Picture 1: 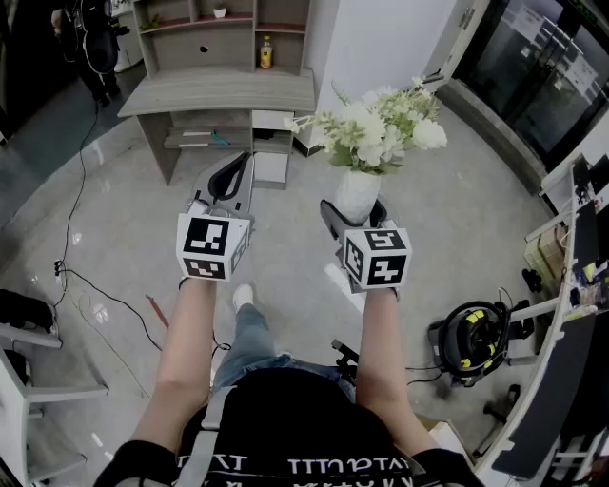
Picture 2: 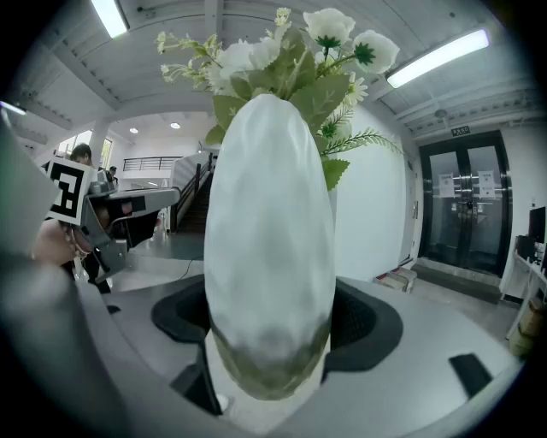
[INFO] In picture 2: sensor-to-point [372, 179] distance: 112.7cm
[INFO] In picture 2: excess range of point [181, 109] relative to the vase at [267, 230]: 135.8cm
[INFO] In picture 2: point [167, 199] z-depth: 15.2cm
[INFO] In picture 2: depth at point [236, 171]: 5.8cm
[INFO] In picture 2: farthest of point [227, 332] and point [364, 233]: point [364, 233]
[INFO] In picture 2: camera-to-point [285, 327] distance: 5.1cm
